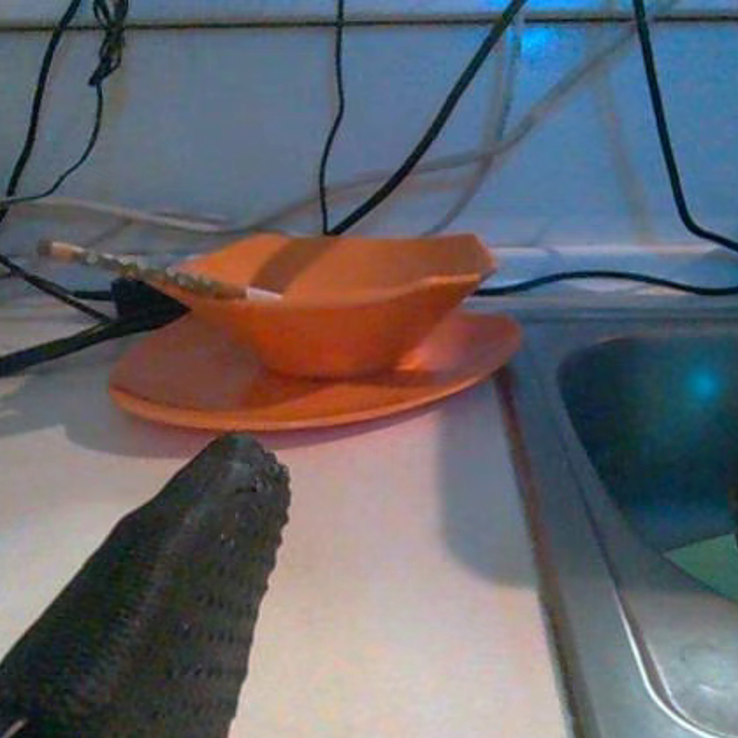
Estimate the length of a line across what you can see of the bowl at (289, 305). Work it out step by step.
Real size ≈ 13.4 cm
Opposite edges: (185, 304), (455, 307)
Size in the image = √((455 − 185)² + (307 − 304)²) = 270 px
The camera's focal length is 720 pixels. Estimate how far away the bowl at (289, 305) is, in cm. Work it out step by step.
Depth = focal length × real size ÷ size in the image = 720 × 13.4 ÷ 270 = 35.7 cm
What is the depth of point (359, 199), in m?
0.54
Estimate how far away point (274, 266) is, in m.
0.47
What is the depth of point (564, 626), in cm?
20.7
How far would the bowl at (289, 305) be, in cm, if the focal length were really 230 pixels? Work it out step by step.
Depth = focal length × real size ÷ size in the image = 230 × 13.4 ÷ 270 = 11.4 cm
